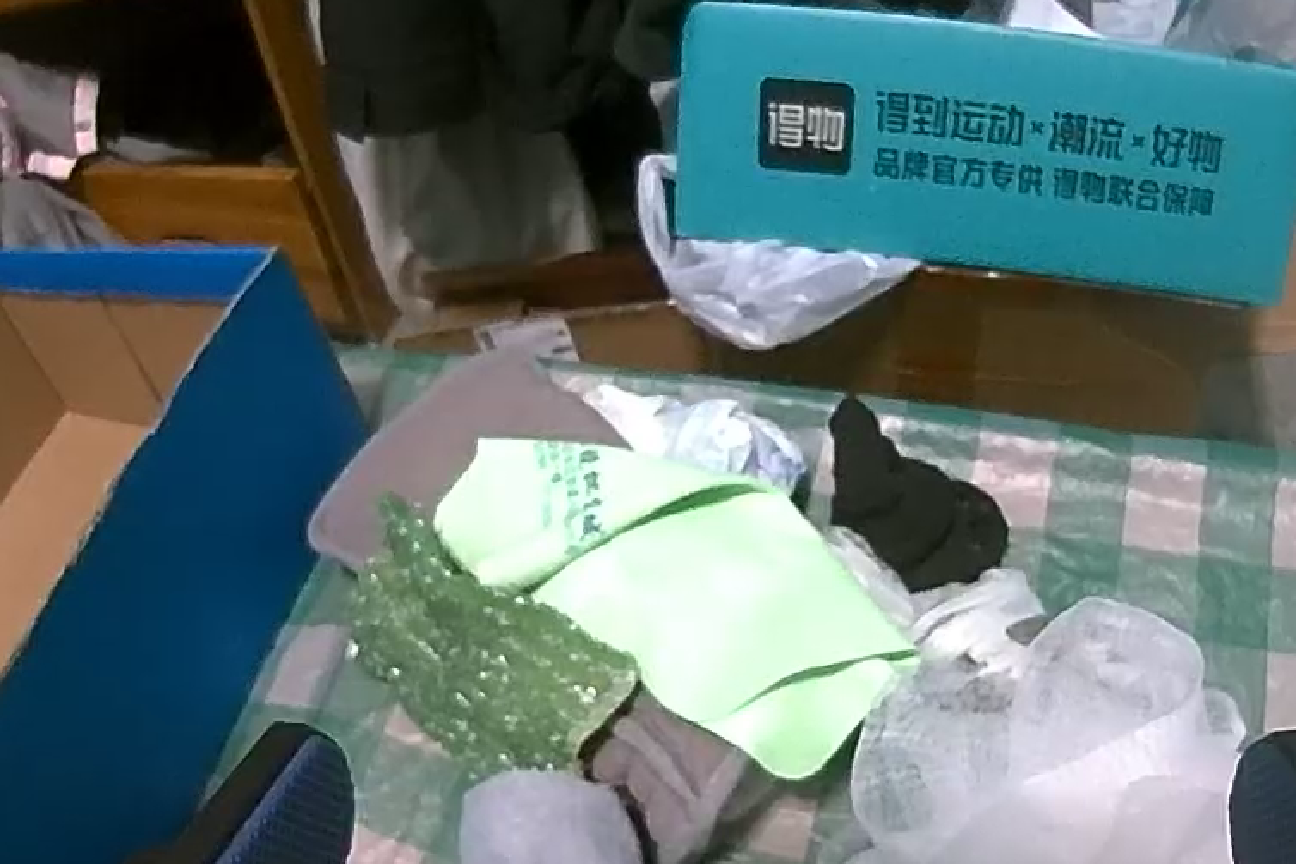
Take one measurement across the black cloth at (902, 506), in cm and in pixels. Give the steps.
Real size ≈ 3.5 cm
Edge pixels: (872, 548), (933, 465)
Apparent size = √((933 - 872)² + (548 - 465)²) = 103 px
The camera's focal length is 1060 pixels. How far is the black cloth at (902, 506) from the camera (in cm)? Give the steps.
Depth = focal length · real size / apparent size = 1060 · 3.5 / 103 = 36.0 cm
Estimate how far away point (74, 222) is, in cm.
93.4
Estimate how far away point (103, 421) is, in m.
0.465
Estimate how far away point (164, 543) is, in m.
0.300
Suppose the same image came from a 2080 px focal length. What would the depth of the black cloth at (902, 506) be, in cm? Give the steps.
Depth = focal length · real size / apparent size = 2080 · 3.5 / 103 = 70.7 cm
